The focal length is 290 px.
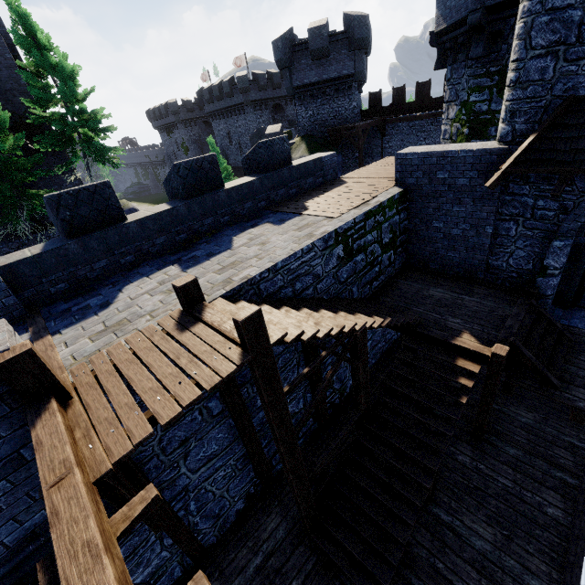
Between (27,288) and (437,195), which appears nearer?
(27,288)

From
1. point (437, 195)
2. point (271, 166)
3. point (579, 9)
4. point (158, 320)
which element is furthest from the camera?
point (271, 166)

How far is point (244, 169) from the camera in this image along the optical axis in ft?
34.7

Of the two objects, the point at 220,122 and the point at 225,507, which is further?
the point at 220,122

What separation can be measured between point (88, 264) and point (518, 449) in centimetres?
1189

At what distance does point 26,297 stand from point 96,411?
4.63 metres

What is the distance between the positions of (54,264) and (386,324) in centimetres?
739

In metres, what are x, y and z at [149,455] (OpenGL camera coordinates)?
(-2.55, -2.91, -5.22)

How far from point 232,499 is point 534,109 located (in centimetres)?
1168

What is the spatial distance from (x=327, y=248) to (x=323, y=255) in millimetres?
230

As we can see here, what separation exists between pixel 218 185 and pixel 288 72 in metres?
19.3

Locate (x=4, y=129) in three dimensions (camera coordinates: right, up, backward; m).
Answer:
(-17.01, 9.62, -17.25)

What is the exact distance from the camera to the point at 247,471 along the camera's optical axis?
7355mm

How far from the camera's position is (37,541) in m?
3.78

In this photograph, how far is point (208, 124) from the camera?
55.8 metres

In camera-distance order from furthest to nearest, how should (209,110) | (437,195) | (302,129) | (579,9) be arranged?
(209,110) → (302,129) → (437,195) → (579,9)

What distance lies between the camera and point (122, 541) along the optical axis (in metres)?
5.34

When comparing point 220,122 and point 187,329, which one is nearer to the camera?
point 187,329

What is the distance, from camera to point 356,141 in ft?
80.0

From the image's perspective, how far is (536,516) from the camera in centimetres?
661

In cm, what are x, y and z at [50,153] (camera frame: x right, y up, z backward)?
(-1953, 1126, -2362)

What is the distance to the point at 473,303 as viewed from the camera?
836cm

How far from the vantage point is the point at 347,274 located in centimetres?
823
